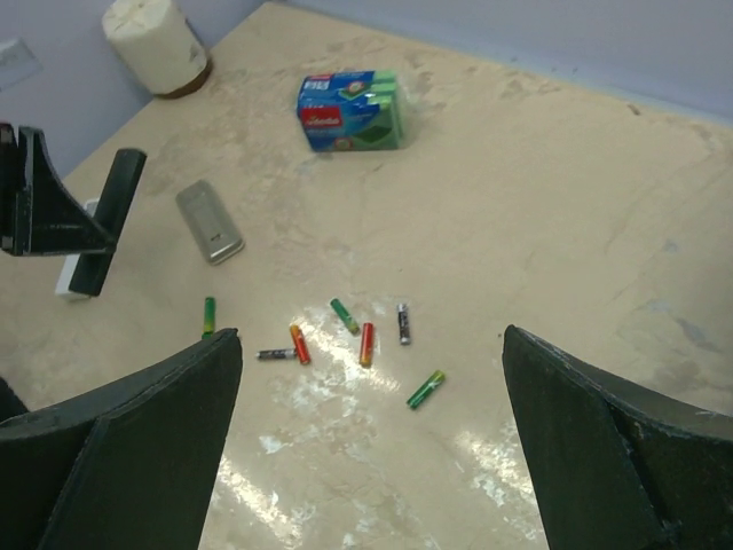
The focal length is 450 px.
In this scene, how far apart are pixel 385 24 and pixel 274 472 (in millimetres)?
664

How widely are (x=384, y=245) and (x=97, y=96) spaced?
1.798 ft

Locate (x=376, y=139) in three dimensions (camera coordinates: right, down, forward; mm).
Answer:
(1, -178, 561)

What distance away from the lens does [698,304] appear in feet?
1.354

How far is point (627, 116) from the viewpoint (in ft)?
1.749

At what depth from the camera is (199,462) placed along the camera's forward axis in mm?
113

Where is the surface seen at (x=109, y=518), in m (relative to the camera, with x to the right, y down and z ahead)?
(-0.045, 0.040, 0.075)

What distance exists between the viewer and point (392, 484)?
391mm

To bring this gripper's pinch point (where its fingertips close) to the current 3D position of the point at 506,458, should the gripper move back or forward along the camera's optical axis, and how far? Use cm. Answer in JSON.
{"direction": "forward", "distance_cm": 23.4}

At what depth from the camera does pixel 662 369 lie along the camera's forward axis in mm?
392

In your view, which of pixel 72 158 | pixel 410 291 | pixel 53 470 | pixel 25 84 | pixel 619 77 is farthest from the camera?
pixel 72 158

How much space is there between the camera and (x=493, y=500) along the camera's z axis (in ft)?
1.215

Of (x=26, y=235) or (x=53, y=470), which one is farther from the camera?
(x=26, y=235)

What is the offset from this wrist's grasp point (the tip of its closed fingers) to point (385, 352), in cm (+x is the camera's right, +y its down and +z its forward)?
(1.1, 5.2, 30.0)

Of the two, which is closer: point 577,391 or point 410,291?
point 577,391

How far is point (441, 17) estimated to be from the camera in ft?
2.157

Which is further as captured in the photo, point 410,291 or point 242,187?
point 242,187

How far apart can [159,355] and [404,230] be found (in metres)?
0.307

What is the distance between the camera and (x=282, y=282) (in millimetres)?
513

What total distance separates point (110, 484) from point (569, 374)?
0.303 ft

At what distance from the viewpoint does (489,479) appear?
0.378m

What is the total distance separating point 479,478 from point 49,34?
0.788 metres

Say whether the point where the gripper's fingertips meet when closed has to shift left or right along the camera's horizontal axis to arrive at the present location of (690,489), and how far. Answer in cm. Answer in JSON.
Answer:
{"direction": "right", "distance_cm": 4.4}

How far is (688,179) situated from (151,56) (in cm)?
72.2

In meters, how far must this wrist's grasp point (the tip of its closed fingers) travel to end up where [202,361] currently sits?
0.055

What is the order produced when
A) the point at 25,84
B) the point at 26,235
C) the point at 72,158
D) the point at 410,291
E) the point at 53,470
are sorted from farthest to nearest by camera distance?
1. the point at 72,158
2. the point at 25,84
3. the point at 410,291
4. the point at 26,235
5. the point at 53,470

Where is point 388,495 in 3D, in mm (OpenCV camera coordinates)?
(11, 184, 387)
